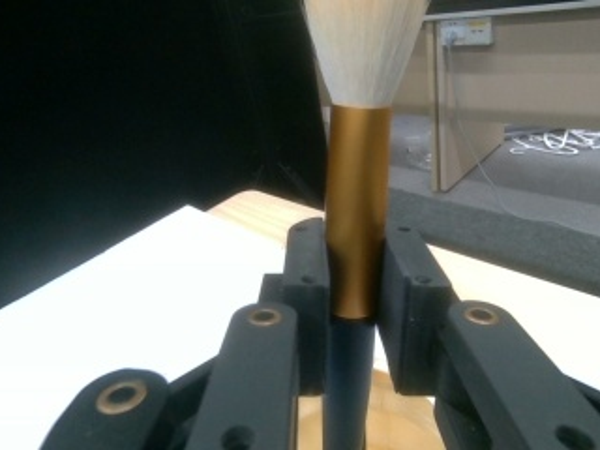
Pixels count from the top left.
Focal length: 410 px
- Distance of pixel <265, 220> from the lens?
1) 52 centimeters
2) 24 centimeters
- 1) 52 centimeters
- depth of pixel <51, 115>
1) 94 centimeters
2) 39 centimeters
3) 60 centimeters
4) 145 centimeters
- 1) 94 centimeters
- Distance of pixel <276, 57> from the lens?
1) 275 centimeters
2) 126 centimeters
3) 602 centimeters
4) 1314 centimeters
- 2) 126 centimeters
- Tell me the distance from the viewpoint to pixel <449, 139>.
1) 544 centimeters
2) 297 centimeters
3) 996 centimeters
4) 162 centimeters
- 4) 162 centimeters
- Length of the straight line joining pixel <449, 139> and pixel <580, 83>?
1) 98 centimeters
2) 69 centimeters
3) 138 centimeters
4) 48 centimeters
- 4) 48 centimeters
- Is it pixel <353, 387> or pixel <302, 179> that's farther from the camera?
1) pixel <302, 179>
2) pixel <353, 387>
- 1) pixel <302, 179>
